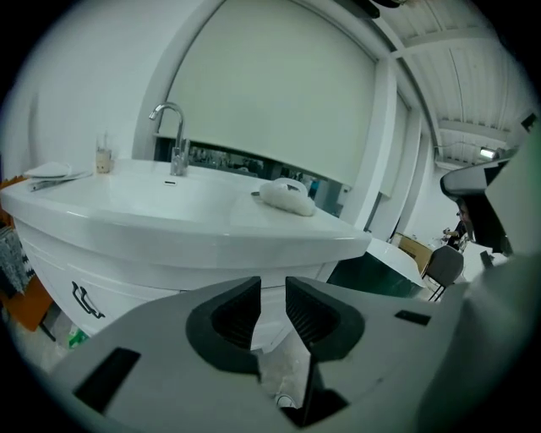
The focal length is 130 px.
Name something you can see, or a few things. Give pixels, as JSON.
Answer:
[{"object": "drawer", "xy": [119, 292]}]

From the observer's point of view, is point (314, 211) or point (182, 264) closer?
point (182, 264)

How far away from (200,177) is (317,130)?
0.799 metres

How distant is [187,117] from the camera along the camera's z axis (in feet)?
1.670

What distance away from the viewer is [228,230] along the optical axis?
132 millimetres

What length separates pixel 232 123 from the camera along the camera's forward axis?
602mm

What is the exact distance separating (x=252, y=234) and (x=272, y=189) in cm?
24.9

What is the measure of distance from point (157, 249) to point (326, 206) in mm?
1554

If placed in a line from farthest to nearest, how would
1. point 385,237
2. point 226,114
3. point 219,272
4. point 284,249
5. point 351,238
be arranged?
point 385,237
point 226,114
point 351,238
point 219,272
point 284,249

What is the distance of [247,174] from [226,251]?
1251mm

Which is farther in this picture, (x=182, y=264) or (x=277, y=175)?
(x=277, y=175)

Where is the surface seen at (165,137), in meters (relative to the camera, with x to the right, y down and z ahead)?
(-0.579, -0.428, 0.508)

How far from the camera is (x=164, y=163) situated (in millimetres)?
428

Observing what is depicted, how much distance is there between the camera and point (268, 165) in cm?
91.1

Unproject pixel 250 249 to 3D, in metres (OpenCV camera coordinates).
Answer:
(-0.025, 0.038, 0.144)

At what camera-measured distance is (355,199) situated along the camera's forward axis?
1.063 m

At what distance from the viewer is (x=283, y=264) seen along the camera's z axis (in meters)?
0.171

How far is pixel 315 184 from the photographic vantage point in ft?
4.973
